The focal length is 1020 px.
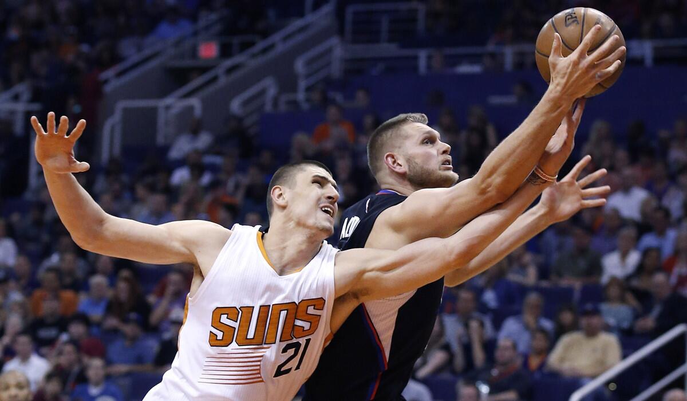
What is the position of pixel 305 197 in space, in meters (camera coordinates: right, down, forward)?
(-0.19, -0.01, 5.03)

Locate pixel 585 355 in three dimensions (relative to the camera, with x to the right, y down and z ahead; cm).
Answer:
(240, 154, 1012)

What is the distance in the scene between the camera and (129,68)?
2041 centimetres

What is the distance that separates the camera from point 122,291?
12.6 meters

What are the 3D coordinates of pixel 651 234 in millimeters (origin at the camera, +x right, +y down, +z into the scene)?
(3443, 381, 11414)

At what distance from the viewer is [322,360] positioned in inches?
200

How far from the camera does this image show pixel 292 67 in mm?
19359

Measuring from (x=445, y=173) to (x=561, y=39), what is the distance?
2.90 ft

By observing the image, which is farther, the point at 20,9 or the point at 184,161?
the point at 20,9

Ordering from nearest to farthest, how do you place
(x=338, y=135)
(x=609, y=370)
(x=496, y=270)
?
(x=609, y=370) < (x=496, y=270) < (x=338, y=135)

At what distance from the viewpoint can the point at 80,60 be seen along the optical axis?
60.8 ft

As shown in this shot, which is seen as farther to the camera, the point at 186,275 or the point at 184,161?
the point at 184,161

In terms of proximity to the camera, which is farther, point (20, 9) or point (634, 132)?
point (20, 9)

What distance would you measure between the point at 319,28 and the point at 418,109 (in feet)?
16.9

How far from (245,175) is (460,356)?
5.46 m

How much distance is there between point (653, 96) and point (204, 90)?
312 inches

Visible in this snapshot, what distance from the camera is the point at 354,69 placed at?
18891mm

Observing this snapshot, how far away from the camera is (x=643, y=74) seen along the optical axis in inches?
578

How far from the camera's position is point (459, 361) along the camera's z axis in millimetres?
10656

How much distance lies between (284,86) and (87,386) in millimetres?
9293

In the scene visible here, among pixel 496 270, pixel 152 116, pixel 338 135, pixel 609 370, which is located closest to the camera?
pixel 609 370

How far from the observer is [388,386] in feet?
16.7

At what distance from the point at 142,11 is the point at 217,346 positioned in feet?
58.0
